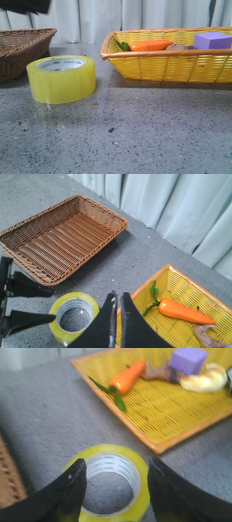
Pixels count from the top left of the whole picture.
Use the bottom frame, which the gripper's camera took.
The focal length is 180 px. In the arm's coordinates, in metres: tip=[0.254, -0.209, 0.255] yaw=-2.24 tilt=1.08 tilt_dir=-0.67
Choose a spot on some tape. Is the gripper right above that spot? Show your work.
Tape: pixel (112, 484)
Going straight down, the gripper lands at: (111, 520)
Offset right in the picture ≈ 0.000 m
Offset up in the picture ≈ 0.059 m
Picture right, in the arm's axes = (cos(yaw), sin(yaw)) = (cos(-2.24), sin(-2.24)) = (-0.620, -0.784)
Picture up, in the arm's axes = (-sin(yaw), cos(yaw)) = (0.784, -0.620)
Move = offset right × picture right + offset up × picture up = 0.000 × (-0.620, -0.784) + 0.059 × (0.784, -0.620) = (0.046, -0.037) m
Target = tip + move = (0.254, -0.209) + (0.046, -0.037) = (0.300, -0.246) m
Length of the move = √(0.046² + (-0.037)²) = 0.059 m
Lined up (within 0.02 m)? 0.059 ≥ 0.02, so no
